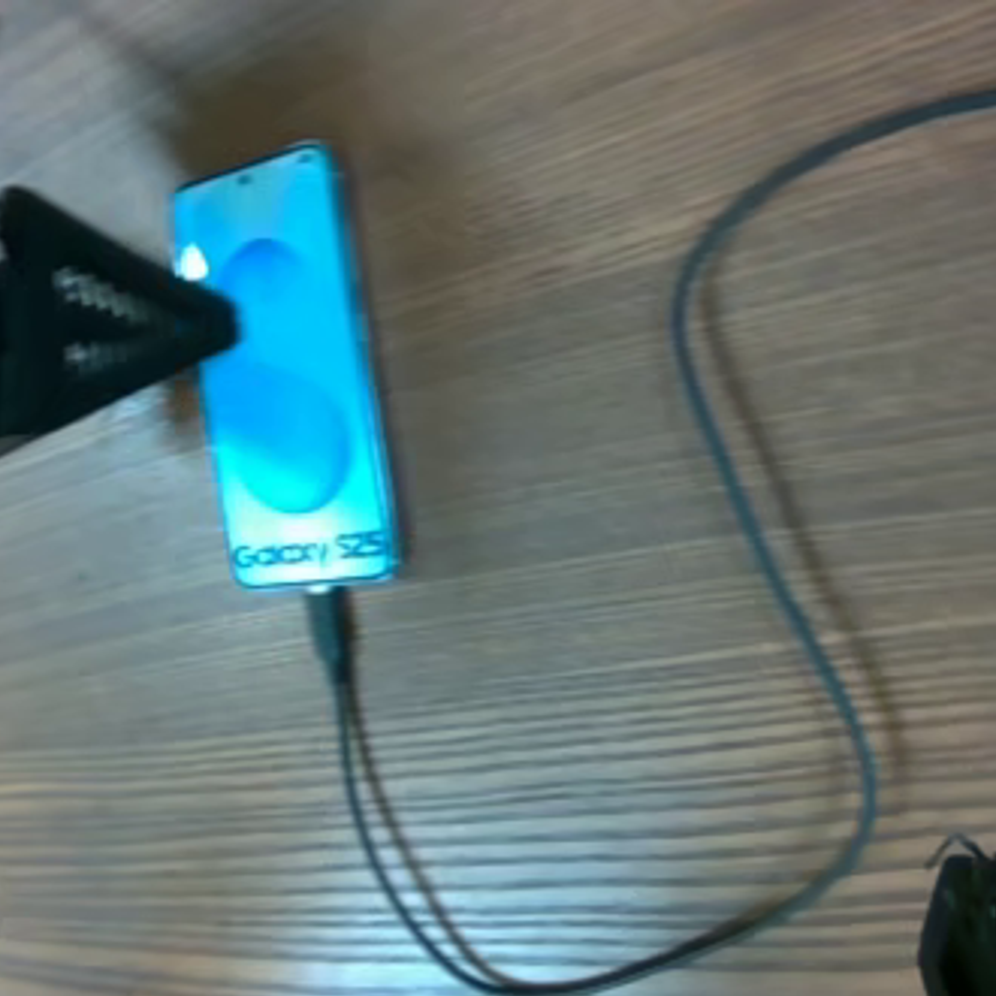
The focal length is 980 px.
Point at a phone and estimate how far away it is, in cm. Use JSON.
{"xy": [294, 418], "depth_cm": 33.9}
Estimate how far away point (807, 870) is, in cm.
29.7
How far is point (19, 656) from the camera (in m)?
0.43
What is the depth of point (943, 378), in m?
0.26
